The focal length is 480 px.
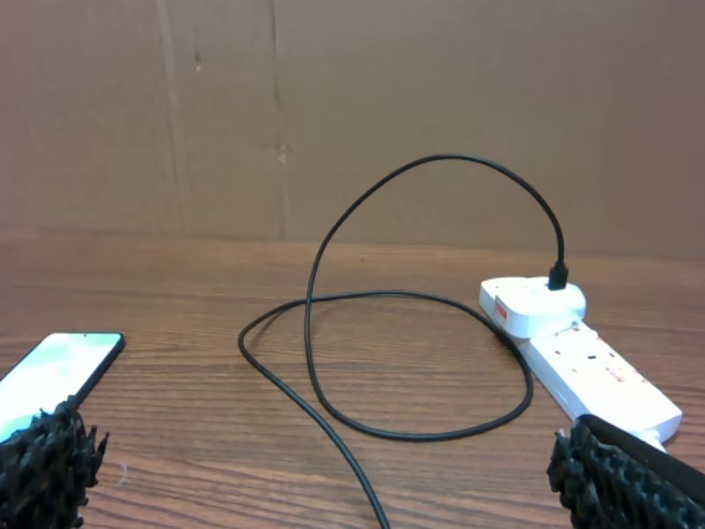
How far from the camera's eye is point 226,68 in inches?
22.45

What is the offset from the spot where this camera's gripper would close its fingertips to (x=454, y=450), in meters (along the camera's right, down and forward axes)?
(0.072, 0.090, 0.227)

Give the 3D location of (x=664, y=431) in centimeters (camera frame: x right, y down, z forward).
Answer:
(20.2, 10.8, 31.3)

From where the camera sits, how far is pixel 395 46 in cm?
53.8

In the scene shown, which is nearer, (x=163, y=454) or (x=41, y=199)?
(x=163, y=454)

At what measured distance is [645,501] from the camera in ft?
0.24

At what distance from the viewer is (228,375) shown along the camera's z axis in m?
0.39

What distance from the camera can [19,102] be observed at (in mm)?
620

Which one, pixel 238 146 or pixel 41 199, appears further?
pixel 41 199

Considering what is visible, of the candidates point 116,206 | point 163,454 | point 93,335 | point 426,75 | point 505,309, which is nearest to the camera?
point 163,454

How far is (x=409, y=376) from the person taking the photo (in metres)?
0.39

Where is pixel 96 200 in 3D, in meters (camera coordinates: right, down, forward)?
(-0.365, -0.091, 0.664)

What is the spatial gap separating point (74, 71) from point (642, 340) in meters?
0.71

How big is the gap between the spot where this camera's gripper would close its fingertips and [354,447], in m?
0.25

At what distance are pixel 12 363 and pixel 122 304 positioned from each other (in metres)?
0.12

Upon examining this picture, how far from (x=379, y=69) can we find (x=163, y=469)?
46.0 centimetres

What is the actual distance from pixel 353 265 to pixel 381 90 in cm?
20.9

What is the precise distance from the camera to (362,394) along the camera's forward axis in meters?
0.37

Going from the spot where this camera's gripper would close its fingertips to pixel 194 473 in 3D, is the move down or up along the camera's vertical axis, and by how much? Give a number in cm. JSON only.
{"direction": "down", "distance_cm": 10.1}

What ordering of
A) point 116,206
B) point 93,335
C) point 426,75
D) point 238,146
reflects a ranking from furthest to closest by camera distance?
point 116,206
point 238,146
point 426,75
point 93,335

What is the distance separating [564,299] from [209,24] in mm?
489

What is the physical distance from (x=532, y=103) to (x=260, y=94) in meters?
0.32

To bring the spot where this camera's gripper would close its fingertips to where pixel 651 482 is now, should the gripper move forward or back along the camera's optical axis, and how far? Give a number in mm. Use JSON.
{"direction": "back", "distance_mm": 22}

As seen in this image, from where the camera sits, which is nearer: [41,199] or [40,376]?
[40,376]

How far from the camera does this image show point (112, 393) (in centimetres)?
37.4

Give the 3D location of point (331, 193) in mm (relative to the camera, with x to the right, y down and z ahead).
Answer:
(-28, -92, 617)

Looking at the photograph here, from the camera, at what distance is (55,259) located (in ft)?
1.97
